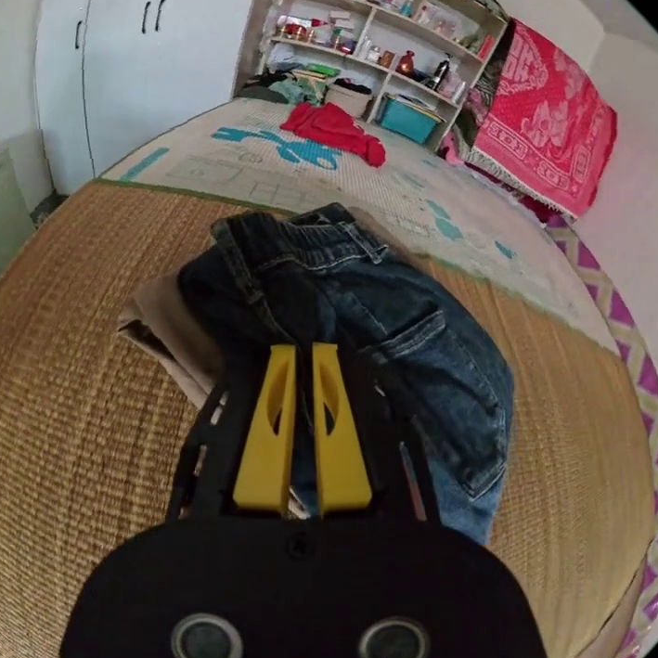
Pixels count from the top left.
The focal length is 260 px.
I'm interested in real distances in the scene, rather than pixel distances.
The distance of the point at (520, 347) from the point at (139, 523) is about 747 mm.
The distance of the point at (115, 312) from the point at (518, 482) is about 655 mm.
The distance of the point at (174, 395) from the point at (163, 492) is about 90 mm.
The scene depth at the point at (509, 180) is 1347 mm.
